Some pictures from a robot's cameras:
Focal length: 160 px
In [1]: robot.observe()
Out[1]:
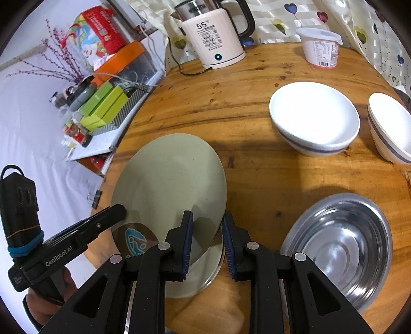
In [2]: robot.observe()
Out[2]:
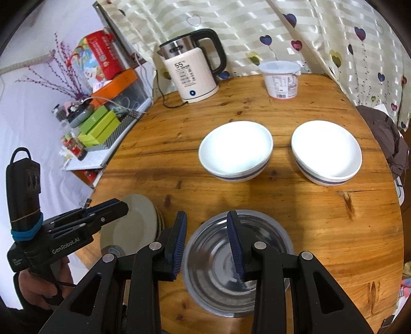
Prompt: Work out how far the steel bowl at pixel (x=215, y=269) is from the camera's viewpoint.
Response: Looks like 7.1 inches.

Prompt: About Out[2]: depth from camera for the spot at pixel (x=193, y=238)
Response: 7.3 inches or so.

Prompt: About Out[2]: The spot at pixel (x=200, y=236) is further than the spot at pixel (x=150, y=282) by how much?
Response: 5.3 inches, approximately.

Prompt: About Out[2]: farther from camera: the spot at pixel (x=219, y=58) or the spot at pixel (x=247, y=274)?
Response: It would be the spot at pixel (x=219, y=58).

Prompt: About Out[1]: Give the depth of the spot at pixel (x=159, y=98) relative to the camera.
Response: Maybe 17.0 inches.

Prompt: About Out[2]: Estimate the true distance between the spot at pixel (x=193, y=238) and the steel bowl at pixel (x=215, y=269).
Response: Around 2.2 inches.

